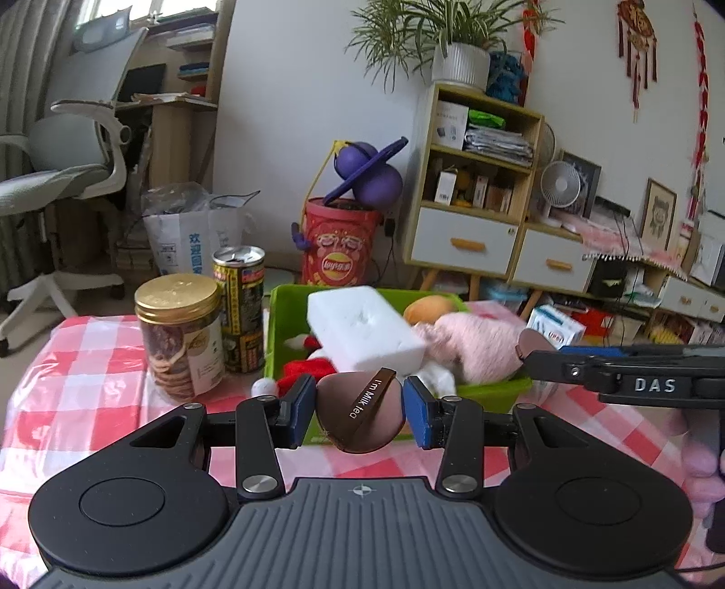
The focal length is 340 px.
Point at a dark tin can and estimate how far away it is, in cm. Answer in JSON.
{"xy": [238, 267], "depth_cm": 30.0}
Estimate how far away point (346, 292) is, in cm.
32.2
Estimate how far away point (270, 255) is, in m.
1.378
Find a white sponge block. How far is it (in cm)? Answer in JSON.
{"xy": [361, 332], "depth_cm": 27.4}
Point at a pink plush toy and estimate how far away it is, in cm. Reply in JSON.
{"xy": [476, 342], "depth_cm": 27.8}
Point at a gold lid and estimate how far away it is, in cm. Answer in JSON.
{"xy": [172, 299], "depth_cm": 26.4}
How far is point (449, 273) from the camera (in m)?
1.220
